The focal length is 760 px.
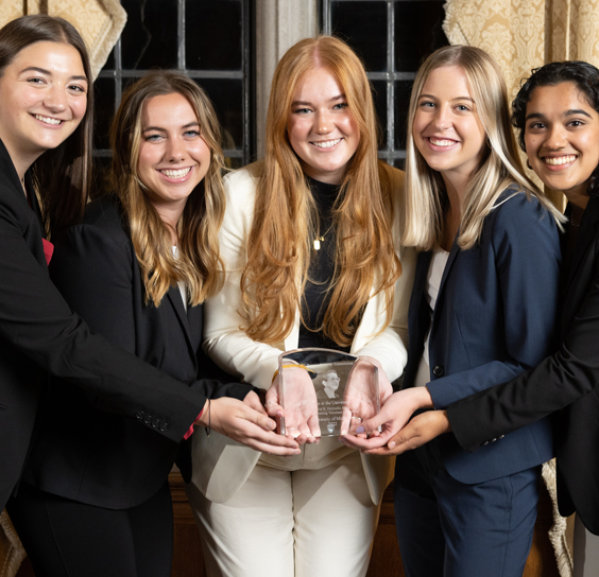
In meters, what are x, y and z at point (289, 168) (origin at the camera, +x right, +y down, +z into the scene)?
(-0.03, -0.32, 2.01)

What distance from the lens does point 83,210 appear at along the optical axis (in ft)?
6.10

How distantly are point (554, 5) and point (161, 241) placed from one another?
1.85 m

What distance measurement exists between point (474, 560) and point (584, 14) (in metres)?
1.94

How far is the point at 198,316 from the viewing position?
6.31 ft

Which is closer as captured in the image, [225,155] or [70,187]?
[70,187]

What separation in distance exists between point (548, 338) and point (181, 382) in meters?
0.82

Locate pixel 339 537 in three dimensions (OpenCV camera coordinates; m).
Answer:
(0.10, 0.64, 1.97)

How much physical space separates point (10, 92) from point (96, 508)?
0.93 metres

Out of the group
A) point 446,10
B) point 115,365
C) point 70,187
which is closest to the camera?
point 115,365

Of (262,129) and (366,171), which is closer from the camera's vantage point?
(366,171)

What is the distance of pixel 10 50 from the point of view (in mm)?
1629

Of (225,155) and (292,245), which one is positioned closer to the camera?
(292,245)

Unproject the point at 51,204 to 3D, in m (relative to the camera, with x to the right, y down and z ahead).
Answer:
(-0.61, -0.21, 1.86)

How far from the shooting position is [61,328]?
152cm

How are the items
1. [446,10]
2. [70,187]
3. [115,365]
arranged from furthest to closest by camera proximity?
[446,10], [70,187], [115,365]

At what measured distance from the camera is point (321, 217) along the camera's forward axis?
2.04 m

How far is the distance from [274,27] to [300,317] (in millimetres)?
1494

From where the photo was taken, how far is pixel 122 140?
1889 millimetres

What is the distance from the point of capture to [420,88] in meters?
1.89

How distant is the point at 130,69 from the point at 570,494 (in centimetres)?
228

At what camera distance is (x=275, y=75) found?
6.64 ft

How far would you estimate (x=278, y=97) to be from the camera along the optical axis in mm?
1980
